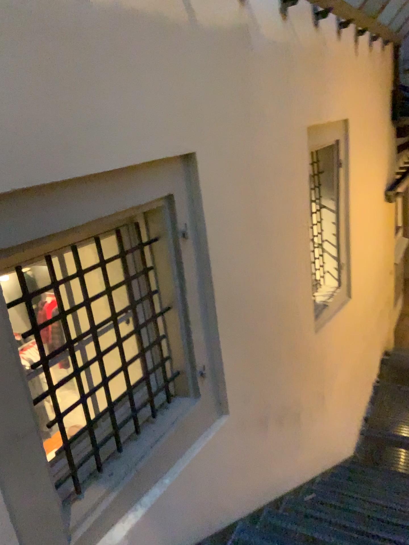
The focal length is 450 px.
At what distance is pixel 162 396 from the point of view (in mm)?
2131

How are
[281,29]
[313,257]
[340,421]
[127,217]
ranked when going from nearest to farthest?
[127,217] < [281,29] < [313,257] < [340,421]

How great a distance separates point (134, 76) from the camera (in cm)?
160

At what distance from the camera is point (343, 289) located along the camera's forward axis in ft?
14.6

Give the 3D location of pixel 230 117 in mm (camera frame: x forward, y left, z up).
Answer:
(2246, -131, 741)

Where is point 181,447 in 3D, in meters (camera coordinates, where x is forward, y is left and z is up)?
(2.06, 0.10, -0.82)

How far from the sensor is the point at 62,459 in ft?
5.53

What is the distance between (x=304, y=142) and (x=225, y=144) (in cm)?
125

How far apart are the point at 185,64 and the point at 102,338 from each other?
1.24 m

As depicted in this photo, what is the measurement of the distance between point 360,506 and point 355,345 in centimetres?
238

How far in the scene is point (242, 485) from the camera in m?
2.56

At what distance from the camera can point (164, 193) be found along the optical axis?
1862 mm

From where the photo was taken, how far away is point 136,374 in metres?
2.12

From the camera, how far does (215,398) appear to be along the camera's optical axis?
2.32m

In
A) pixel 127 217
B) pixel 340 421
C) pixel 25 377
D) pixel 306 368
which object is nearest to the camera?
pixel 25 377

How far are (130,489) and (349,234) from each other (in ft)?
11.3

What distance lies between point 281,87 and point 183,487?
229cm

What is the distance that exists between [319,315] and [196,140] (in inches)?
97.6

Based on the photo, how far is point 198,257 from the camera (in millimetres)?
2104

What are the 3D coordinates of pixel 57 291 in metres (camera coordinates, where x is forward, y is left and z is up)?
(1.60, 0.51, -0.09)

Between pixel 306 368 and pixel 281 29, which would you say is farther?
pixel 306 368

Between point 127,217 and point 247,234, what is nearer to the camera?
point 127,217
